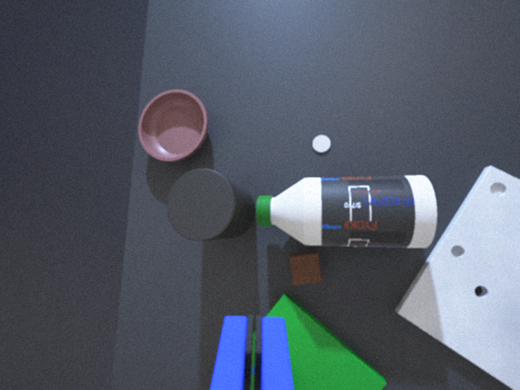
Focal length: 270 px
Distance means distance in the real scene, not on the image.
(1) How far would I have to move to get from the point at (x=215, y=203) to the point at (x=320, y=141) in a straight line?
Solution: 5.4 inches
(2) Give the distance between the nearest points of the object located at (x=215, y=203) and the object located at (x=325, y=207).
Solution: 0.4 inches
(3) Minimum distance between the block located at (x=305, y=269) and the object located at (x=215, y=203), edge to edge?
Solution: 2.1 inches
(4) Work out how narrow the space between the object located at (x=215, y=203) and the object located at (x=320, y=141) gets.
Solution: 3.3 inches
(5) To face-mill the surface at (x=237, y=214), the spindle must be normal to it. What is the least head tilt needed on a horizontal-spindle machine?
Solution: 0°
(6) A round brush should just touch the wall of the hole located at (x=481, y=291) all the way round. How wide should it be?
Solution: 0.4 inches
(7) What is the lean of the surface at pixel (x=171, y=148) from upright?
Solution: 89°
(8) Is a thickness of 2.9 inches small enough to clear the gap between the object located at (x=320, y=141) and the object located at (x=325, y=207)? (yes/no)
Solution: no
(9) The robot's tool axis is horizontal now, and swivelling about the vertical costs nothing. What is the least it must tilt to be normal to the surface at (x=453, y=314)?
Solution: 90°
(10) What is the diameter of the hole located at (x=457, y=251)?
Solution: 0.4 inches
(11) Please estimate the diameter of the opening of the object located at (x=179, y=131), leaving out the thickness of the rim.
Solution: 3.0 inches
